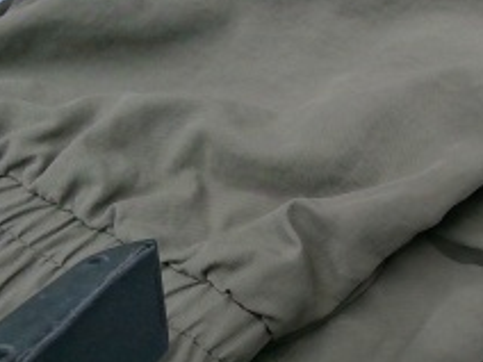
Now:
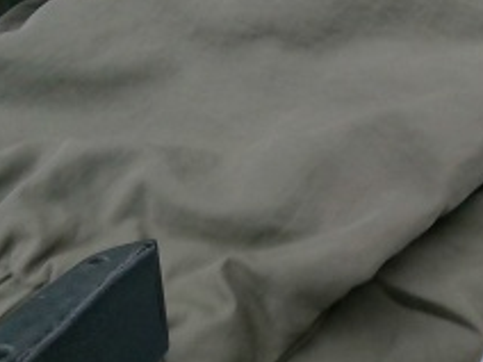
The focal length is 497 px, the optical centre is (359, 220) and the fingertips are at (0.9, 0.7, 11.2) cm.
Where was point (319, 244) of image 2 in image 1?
[384, 191]
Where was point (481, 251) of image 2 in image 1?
out of view
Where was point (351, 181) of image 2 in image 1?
[414, 133]
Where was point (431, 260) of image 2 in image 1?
out of view
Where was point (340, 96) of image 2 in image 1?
[398, 59]
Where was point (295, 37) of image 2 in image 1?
[351, 4]
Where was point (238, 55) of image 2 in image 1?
[290, 15]
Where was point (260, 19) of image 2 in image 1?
out of view
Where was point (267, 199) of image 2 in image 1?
[328, 149]
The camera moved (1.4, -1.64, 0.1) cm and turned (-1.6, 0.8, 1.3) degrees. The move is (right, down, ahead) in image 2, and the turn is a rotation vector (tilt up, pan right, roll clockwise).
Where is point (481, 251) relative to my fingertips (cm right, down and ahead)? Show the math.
In image 1: out of view, so can't triangulate
Depth ≈ 11.0 cm
Right of the camera = (x - centre x) * depth / focal length = (481 - 359) * 11.0 / 497 = 2.7 cm
Down from the camera = (y - centre y) * depth / focal length = (251 - 220) * 11.0 / 497 = 0.7 cm
From the fingertips = (right, down, depth) - fingertips = (2.7, 0.7, 11.0) - (0.9, 0.7, 11.2) = (1.8, 0.0, -0.2) cm
Between the fingers? yes
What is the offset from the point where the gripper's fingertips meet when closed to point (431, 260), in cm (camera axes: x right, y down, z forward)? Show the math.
In image 1: out of view, so can't triangulate
Depth ≈ 11.3 cm
Right of the camera = (x - centre x) * depth / focal length = (431 - 359) * 11.3 / 497 = 1.6 cm
Down from the camera = (y - centre y) * depth / focal length = (260 - 220) * 11.3 / 497 = 0.9 cm
From the fingertips = (right, down, depth) - fingertips = (1.6, 0.9, 11.3) - (0.9, 0.7, 11.2) = (0.7, 0.2, 0.1) cm
Between the fingers? yes
